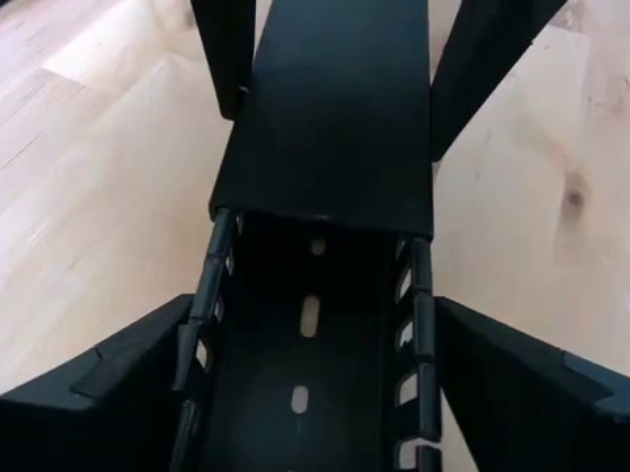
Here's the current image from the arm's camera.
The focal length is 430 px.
Operator: I'd like the distance from the camera to the surface at column 93, row 357.
(A) 30.2 centimetres (B) 6.6 centimetres (C) 14.1 centimetres
Robot: B
Operator: Please determine how far apart the surface at column 229, row 87 and the surface at column 223, row 53 are.
Robot: 1.0 centimetres
Operator: Estimate the camera's range to the surface at column 343, row 83.
(A) 11.5 centimetres (B) 21.9 centimetres
Robot: A
